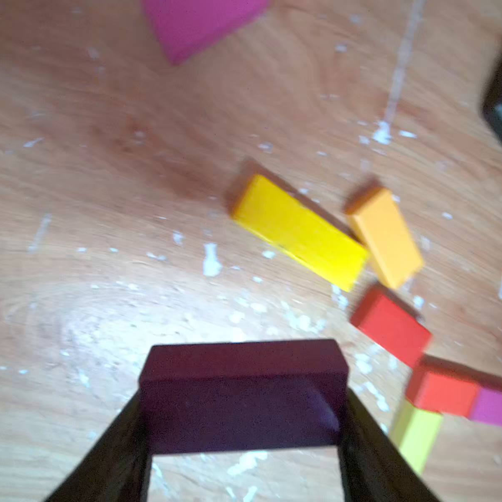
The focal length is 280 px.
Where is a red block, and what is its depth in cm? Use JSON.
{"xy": [380, 318], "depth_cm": 19.5}
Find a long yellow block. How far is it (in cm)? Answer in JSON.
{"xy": [416, 426], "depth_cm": 22.2}
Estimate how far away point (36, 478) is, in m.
0.167
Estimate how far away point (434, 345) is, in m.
0.231
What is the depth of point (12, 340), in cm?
15.3
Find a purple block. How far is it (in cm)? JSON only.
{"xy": [260, 394], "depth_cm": 7.9}
